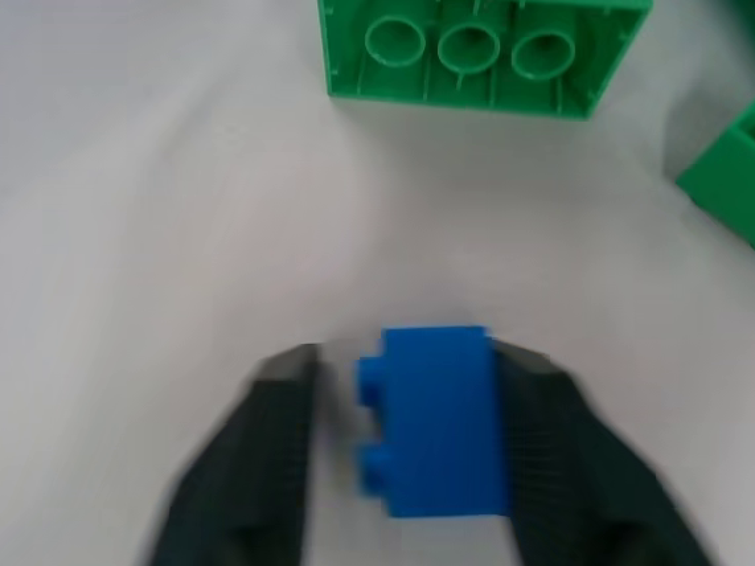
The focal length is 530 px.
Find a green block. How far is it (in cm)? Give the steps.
Pixel: (537, 56)
Edge pixels: (325, 58), (620, 58)
Span in pixels = 620 - 325 = 295 px
Real span ≈ 6.2 cm
Distance = focal length * real span / span in pixels = 530 * 6.2 / 295 = 11.1 cm
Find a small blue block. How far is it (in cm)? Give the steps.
Pixel: (438, 462)
Edge pixels: (427, 328), (434, 516)
Span in pixels = sqrt((434 - 427)^2 + (516 - 328)^2) = 188 px
Real span ≈ 3.1 cm
Distance = focal length * real span / span in pixels = 530 * 3.1 / 188 = 8.7 cm
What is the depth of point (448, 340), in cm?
9.0
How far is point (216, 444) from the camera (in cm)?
7.0
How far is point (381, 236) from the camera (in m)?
0.118
